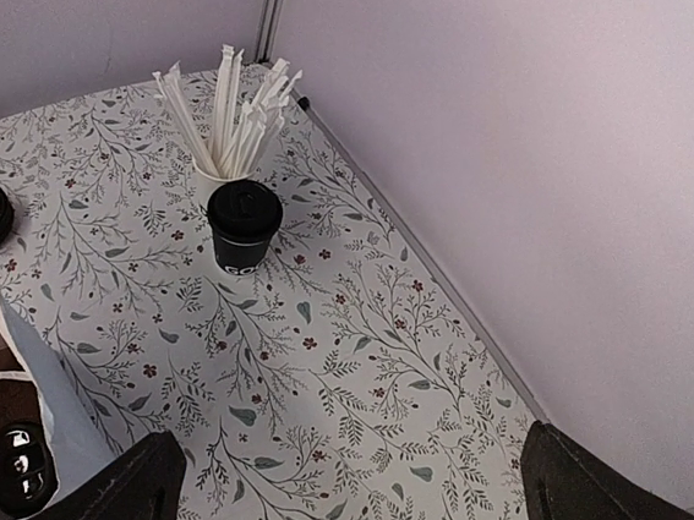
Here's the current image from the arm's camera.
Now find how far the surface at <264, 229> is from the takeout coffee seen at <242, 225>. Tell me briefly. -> Just about 2.6 cm.
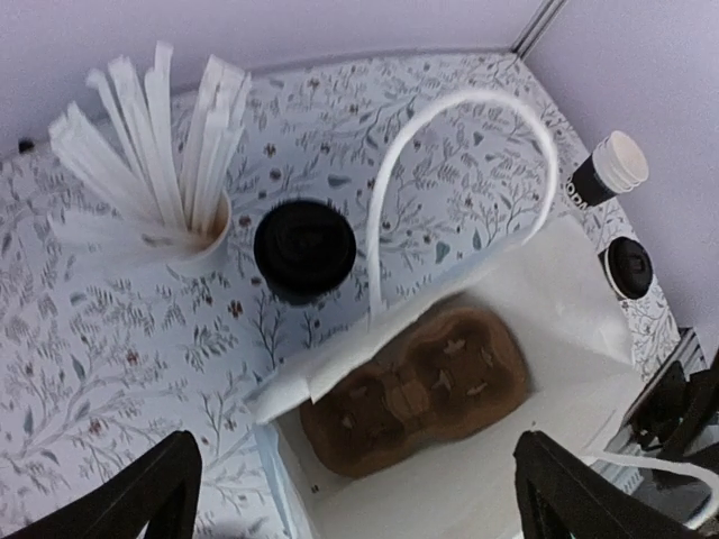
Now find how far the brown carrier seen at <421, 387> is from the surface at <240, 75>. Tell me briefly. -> Just about 29.1 cm.
